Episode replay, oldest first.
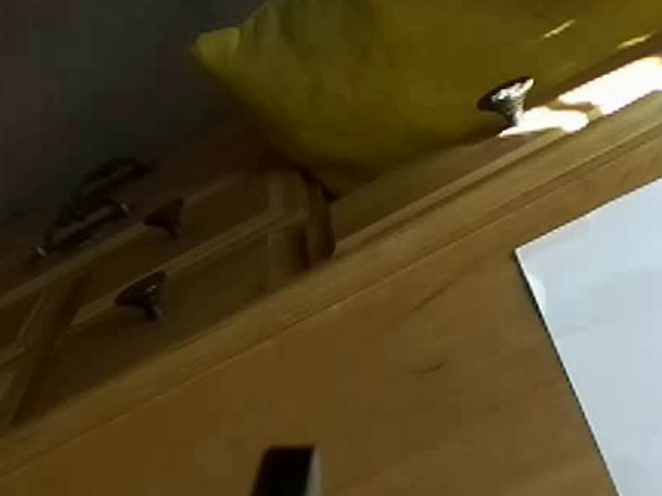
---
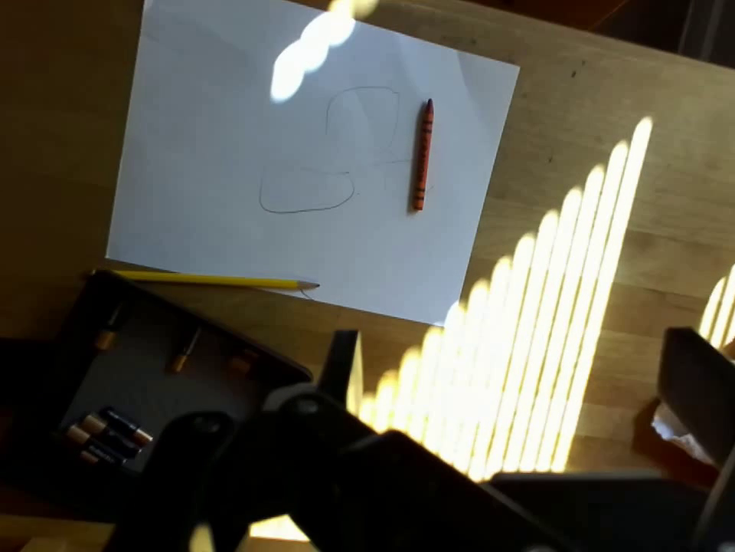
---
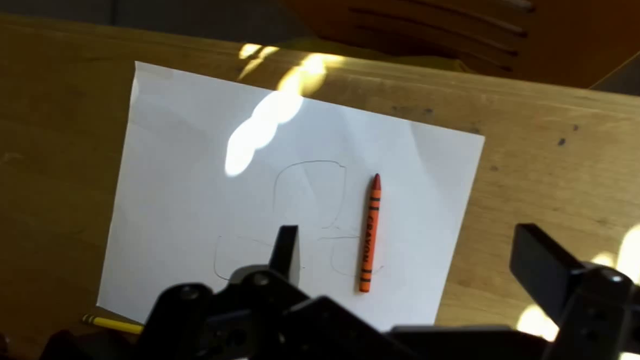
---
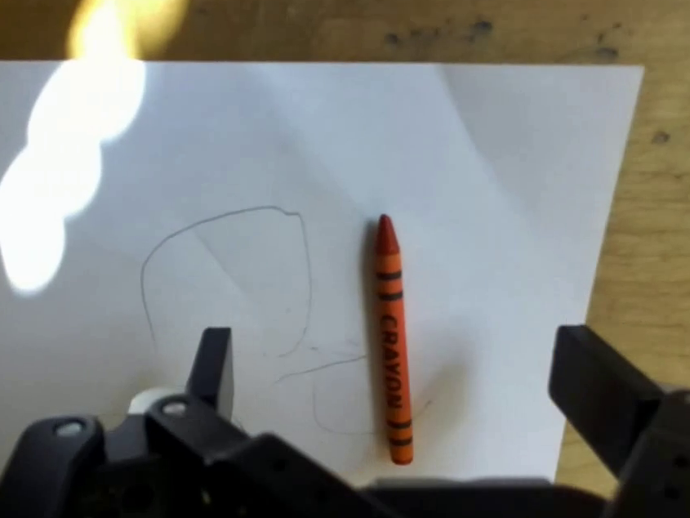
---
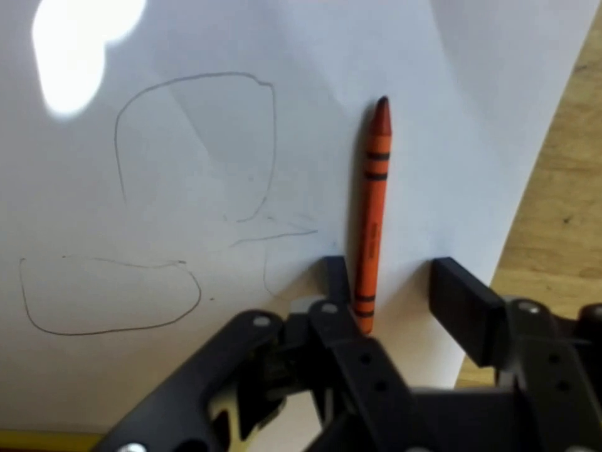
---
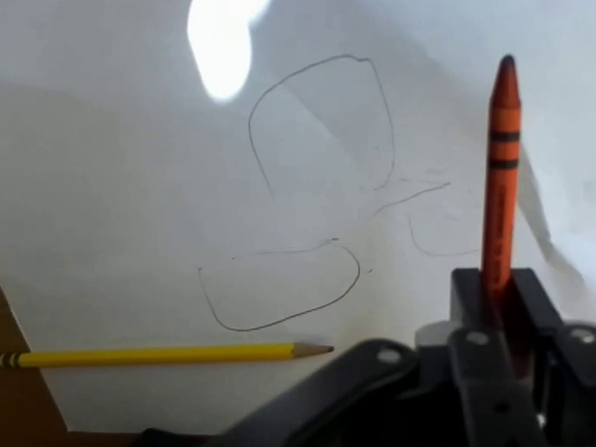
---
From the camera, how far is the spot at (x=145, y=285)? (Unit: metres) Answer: 0.290
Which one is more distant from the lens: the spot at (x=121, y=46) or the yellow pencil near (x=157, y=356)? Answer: yellow pencil near (x=157, y=356)
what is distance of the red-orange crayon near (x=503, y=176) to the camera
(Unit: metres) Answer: 0.146
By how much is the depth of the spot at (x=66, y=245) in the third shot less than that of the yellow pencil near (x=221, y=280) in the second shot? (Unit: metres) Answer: 0.084
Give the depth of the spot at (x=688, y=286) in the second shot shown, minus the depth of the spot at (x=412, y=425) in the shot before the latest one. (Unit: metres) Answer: 0.414
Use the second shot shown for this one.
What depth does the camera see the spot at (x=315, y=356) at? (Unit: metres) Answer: 0.469
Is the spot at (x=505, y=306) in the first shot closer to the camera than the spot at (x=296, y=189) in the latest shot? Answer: No.
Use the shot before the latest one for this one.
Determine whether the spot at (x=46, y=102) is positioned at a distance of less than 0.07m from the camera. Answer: No.
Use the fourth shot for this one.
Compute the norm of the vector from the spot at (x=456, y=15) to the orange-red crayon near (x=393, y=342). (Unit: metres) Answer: 0.096
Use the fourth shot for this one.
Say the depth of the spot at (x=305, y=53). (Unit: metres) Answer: 0.170
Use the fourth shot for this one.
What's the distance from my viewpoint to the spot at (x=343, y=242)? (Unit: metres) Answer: 0.187
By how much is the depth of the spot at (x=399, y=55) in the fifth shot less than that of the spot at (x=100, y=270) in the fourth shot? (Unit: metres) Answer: 0.046
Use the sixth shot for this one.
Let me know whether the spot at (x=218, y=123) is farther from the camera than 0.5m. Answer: No.
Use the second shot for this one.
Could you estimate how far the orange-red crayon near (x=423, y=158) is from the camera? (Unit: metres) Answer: 0.446
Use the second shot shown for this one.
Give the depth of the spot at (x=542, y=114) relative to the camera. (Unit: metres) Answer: 0.452
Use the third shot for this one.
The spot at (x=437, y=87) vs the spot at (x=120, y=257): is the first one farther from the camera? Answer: No.
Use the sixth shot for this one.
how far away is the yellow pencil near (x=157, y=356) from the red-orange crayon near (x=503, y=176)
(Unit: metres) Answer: 0.207
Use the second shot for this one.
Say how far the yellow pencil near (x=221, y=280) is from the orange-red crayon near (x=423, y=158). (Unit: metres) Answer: 0.186
